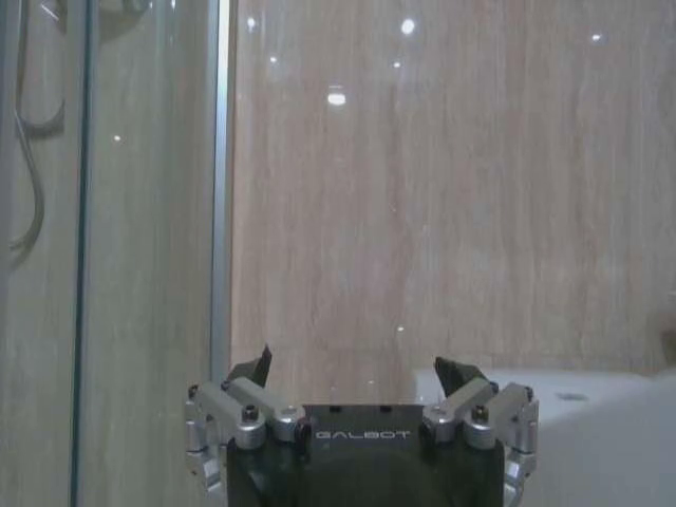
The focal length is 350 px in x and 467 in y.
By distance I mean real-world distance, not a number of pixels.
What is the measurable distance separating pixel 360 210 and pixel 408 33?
30.6 centimetres

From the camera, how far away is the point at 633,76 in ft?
2.276

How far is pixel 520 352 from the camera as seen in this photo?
2.149 ft

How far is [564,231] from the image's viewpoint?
0.672m

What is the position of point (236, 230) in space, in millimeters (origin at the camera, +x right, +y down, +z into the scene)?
(-211, -47, 694)

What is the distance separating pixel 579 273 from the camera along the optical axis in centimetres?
66.3

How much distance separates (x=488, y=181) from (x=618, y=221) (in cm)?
25.9

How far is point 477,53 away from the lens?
0.713 metres

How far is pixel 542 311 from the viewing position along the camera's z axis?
66.0 cm

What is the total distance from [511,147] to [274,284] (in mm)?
526

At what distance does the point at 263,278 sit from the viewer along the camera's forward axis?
693mm

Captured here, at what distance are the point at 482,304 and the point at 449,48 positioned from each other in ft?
1.335

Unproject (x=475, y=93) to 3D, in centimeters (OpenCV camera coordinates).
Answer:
(28.1, -26.2, 70.6)

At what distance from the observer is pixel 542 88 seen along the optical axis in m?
0.701

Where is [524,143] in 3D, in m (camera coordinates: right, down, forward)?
(0.375, -0.182, 0.692)

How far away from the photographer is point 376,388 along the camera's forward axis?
66.2cm

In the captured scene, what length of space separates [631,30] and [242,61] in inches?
32.09

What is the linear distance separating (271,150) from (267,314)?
254mm
